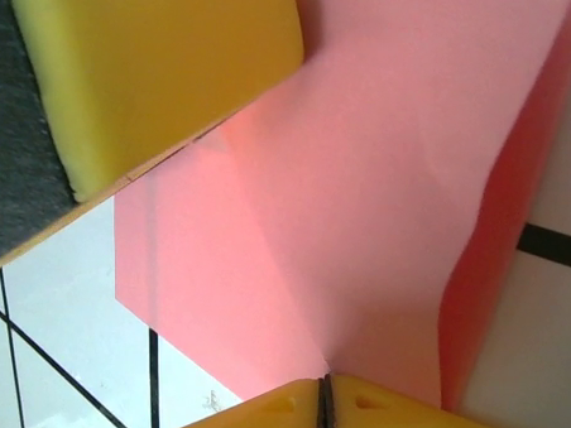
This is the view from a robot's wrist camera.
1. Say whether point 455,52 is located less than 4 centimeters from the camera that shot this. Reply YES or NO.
NO
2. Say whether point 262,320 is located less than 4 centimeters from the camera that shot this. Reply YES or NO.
NO
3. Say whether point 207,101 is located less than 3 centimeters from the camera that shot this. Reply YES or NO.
NO
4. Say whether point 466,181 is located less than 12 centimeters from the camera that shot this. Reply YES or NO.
YES
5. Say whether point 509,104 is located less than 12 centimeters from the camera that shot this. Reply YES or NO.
YES
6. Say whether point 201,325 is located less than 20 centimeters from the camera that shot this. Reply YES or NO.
YES
